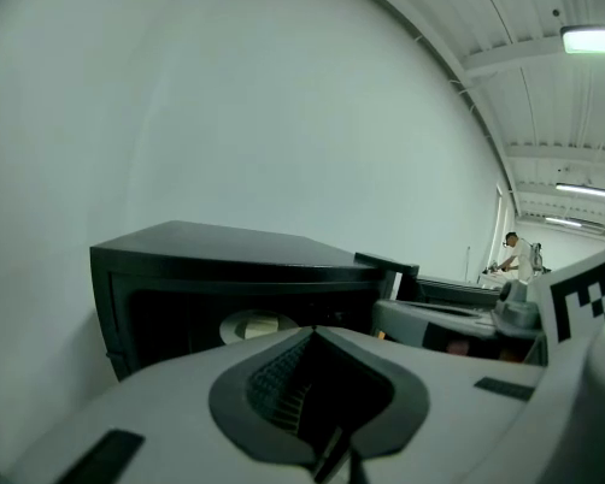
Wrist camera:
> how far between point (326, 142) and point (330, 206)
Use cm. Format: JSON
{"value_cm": 27.0}
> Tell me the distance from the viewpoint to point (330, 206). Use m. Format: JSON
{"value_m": 0.755}
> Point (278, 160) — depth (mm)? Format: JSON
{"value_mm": 630}
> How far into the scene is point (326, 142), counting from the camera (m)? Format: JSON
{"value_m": 0.691}
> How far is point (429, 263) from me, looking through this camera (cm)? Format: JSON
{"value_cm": 118.6}
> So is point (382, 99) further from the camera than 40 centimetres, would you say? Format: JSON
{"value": true}
